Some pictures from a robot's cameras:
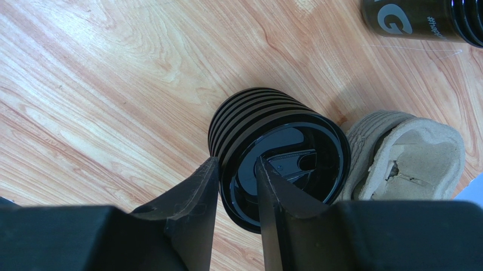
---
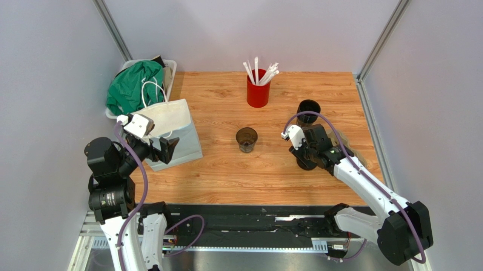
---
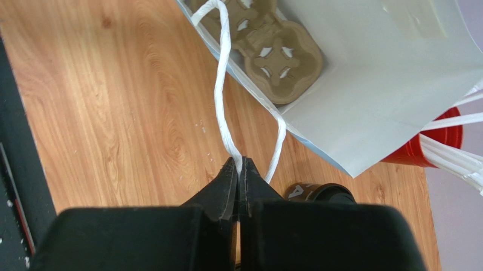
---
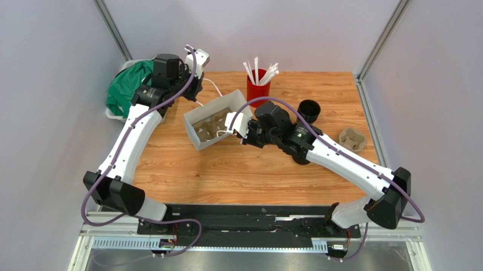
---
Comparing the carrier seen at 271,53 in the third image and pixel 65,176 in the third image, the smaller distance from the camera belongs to pixel 65,176 in the third image.
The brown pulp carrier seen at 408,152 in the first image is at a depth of 23 centimetres.
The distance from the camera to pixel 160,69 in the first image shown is 20 centimetres.
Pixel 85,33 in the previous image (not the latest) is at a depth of 32 centimetres.
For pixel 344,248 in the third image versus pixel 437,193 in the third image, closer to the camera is pixel 344,248 in the third image.
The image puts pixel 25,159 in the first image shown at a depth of 19 centimetres.
